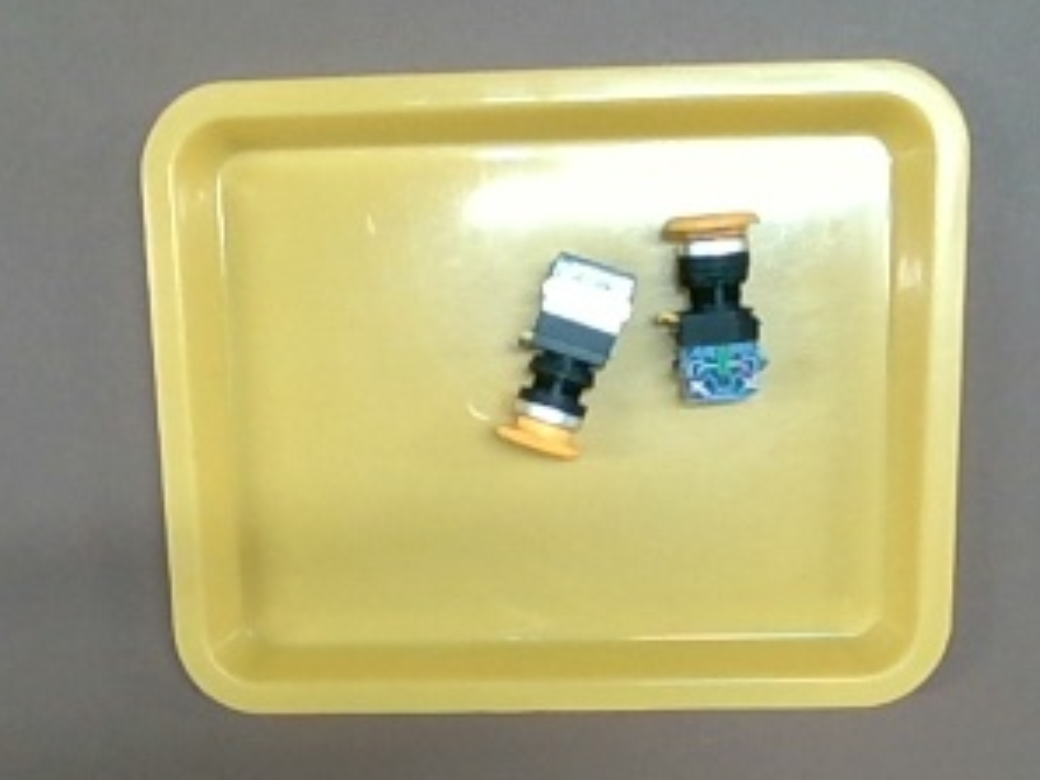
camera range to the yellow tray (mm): 575
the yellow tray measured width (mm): 331
